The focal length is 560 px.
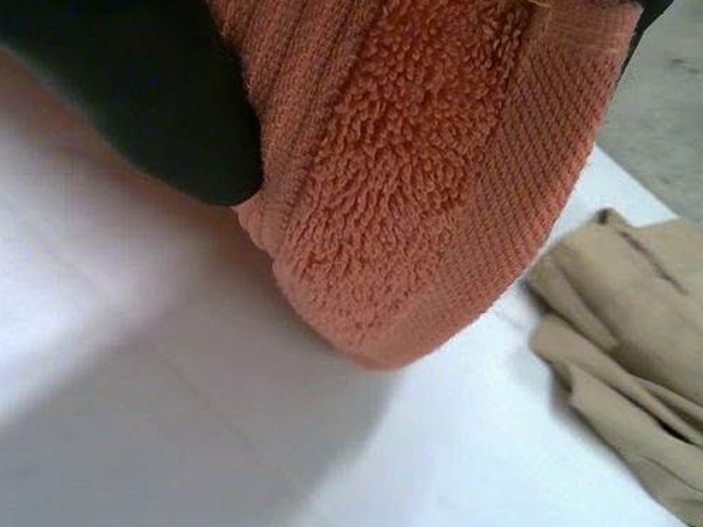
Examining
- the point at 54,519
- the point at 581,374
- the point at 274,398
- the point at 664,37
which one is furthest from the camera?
the point at 664,37

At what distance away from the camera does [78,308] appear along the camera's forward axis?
0.17 metres

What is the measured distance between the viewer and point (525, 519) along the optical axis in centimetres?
21.5

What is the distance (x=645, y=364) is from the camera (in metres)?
0.25

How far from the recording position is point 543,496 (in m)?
0.23

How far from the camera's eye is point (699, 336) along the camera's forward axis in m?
0.24

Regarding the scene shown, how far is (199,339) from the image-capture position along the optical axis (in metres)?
0.19

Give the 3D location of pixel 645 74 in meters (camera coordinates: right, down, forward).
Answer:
(0.287, -0.185, 0.537)

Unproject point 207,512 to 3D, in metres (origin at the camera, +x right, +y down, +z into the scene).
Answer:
(-0.041, 0.070, 0.159)

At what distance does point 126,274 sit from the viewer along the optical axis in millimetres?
188

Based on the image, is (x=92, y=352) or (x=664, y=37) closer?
(x=92, y=352)

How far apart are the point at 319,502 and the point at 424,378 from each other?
71 mm

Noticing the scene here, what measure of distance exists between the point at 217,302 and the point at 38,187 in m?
0.07

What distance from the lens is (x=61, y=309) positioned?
0.17 metres

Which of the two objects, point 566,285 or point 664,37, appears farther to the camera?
point 664,37

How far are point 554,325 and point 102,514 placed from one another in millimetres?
213

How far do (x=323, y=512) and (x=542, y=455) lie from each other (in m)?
0.11

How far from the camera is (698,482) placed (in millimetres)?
244

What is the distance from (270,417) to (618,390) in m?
0.16

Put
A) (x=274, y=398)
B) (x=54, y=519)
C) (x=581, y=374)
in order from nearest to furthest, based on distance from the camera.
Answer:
1. (x=54, y=519)
2. (x=274, y=398)
3. (x=581, y=374)

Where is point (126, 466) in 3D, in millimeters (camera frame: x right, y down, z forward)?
(-62, 56, 156)

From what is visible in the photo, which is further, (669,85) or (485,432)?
(669,85)
